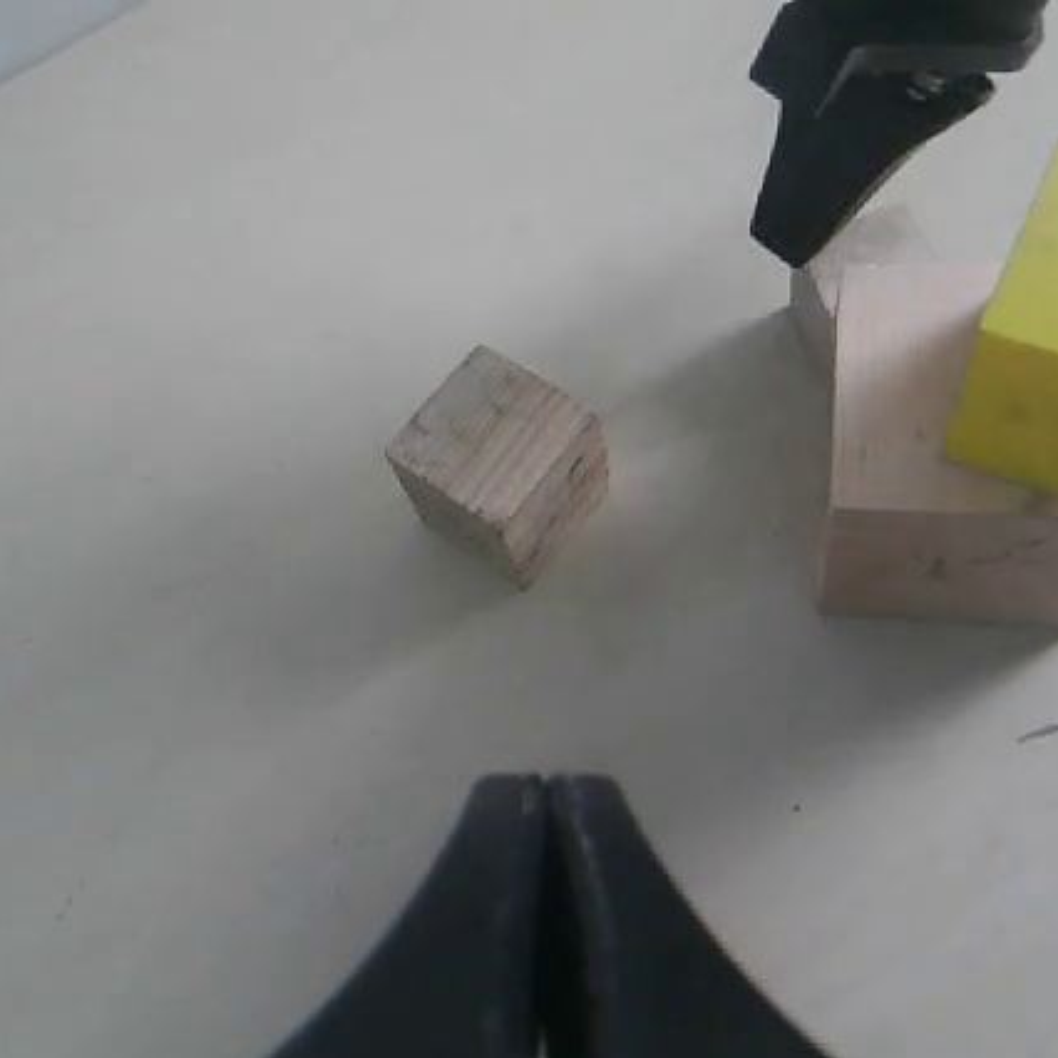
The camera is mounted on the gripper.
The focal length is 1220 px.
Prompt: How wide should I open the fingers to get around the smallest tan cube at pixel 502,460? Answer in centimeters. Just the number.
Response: 6.5

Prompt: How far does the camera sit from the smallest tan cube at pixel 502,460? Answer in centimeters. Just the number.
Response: 38.0

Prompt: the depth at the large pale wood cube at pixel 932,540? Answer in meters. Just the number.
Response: 0.336

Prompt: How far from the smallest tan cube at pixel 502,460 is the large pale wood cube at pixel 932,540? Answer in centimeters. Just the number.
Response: 13.0

